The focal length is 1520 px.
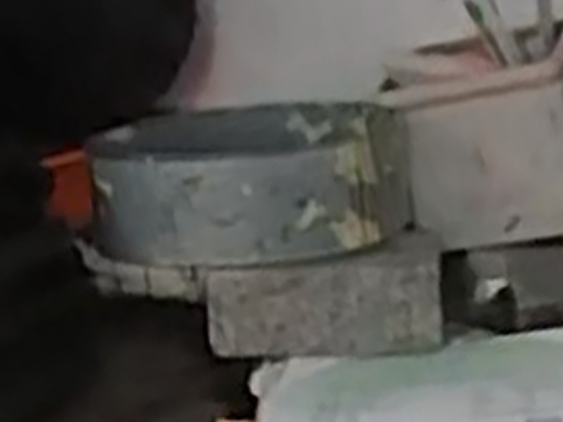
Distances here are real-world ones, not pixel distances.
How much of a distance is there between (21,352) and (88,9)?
8.53 inches

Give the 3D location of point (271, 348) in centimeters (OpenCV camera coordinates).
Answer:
(-0.5, 6.9, 76.8)

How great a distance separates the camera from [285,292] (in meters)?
0.758

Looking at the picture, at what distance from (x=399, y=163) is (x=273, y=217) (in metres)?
0.107

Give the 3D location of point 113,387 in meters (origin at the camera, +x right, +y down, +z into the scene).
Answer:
(-0.089, 0.093, 0.802)

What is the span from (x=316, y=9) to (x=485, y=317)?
220 millimetres

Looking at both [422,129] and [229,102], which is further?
[229,102]

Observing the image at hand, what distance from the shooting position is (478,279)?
0.885 m

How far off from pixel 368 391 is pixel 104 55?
315mm

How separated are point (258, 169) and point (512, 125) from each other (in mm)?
170

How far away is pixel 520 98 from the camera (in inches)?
33.54

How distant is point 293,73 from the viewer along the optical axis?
99.1 centimetres

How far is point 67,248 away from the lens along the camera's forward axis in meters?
0.885

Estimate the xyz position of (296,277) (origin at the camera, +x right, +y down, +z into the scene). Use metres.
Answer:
(0.007, 0.033, 0.762)

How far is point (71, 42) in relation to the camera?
0.893 m

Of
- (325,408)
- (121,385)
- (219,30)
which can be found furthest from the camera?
(219,30)

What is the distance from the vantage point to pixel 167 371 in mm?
832

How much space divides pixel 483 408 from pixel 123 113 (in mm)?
383

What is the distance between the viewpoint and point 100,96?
95.0cm

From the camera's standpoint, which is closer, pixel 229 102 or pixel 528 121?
pixel 528 121

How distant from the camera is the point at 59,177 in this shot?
911mm

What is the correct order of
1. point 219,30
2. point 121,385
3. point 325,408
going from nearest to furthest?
point 325,408, point 121,385, point 219,30
